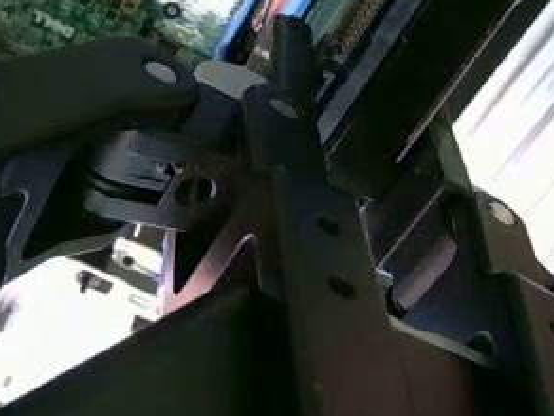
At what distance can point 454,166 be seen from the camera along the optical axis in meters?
0.136

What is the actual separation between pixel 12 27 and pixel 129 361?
44.5cm

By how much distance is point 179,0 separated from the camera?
1.485 feet

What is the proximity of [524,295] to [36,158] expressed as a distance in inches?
2.54

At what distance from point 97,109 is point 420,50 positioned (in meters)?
0.059

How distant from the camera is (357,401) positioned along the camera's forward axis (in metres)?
0.071

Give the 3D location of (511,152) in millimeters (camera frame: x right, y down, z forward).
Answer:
(165, -39, 524)

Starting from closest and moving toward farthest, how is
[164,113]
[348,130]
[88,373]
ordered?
[88,373] → [164,113] → [348,130]

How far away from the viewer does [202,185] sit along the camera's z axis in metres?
0.116

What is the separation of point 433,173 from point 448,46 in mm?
23

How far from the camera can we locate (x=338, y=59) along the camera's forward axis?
139mm

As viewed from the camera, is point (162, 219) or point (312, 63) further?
point (312, 63)

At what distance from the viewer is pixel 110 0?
0.455 metres

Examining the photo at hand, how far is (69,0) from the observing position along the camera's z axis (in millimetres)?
457

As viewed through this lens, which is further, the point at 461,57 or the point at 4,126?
the point at 461,57

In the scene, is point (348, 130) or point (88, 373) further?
point (348, 130)

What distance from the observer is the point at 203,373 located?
0.075 m

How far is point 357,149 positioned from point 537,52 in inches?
15.15

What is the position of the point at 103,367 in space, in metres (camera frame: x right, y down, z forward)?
(-0.016, 0.015, 0.071)

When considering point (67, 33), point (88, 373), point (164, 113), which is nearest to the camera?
point (88, 373)

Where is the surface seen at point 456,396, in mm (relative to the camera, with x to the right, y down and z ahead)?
(21, 21, 88)

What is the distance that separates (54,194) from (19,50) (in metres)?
0.411

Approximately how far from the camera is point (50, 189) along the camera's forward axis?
10.0cm
